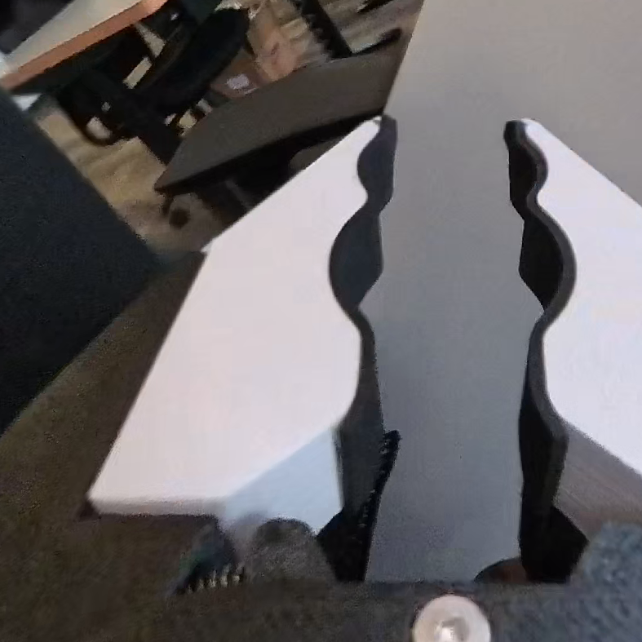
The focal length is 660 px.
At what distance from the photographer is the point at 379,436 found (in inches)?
3.44

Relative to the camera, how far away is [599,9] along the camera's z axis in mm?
299

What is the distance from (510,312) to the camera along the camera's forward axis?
222mm

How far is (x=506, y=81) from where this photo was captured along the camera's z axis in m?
0.309

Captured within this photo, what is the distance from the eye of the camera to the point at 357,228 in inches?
4.01

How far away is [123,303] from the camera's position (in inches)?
10.66

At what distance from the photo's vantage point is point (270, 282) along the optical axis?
93 millimetres
